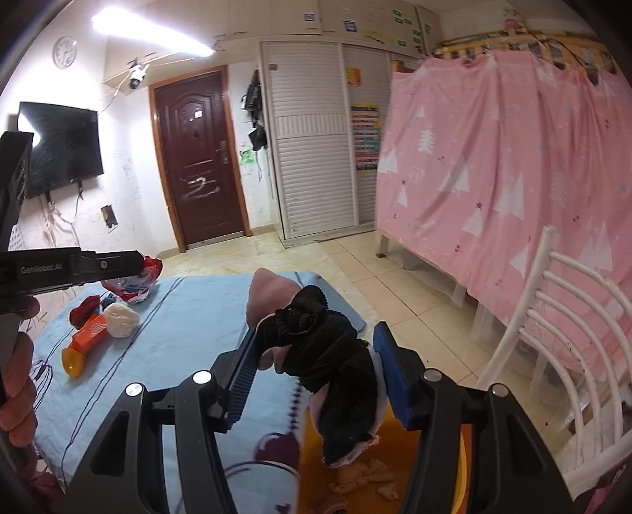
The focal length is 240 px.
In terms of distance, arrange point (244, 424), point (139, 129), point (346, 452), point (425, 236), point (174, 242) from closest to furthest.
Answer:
point (346, 452), point (244, 424), point (425, 236), point (139, 129), point (174, 242)

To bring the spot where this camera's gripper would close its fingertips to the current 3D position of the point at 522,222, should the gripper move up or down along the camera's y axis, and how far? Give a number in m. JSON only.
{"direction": "up", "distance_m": 0.247}

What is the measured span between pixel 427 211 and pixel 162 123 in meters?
2.700

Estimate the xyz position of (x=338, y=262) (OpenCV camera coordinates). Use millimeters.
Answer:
(173, -62, 2003)

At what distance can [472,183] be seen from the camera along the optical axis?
1025 millimetres

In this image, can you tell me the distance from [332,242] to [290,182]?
27.92 inches

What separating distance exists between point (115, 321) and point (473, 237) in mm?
1380

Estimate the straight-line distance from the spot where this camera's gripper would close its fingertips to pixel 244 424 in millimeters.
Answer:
116

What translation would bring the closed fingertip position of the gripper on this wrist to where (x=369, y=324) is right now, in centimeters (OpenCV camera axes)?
(29.3, 27.0, 120.0)

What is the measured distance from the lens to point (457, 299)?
46.17 inches

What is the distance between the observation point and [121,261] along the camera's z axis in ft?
0.420

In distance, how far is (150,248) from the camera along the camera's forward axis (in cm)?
224.7

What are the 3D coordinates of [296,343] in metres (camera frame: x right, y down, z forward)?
(-0.009, 0.031, 0.097)

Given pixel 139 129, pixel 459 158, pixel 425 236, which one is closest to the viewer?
pixel 459 158

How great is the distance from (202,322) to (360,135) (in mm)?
2333

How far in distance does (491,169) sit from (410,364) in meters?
1.278

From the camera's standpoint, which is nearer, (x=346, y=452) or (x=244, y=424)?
(x=346, y=452)

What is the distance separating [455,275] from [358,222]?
1.429m

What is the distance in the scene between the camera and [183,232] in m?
2.509

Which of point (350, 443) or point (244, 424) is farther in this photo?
point (244, 424)

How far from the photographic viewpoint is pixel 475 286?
103.7cm

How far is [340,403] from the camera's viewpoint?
8.2 centimetres

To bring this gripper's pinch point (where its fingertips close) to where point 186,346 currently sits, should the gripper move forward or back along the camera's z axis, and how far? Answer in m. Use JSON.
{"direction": "forward", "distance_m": 0.121}

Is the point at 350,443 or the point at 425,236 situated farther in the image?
the point at 425,236

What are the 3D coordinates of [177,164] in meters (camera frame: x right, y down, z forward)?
(-1.535, -1.157, 2.161)

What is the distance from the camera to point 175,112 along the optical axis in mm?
1880

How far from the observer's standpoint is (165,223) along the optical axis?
2.363m
